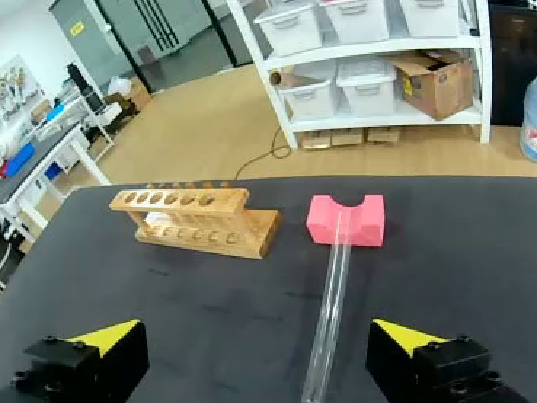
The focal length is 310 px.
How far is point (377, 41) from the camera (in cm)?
116.4
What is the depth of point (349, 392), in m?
0.231
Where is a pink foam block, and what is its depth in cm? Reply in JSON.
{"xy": [366, 218], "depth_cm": 30.5}
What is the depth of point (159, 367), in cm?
31.2
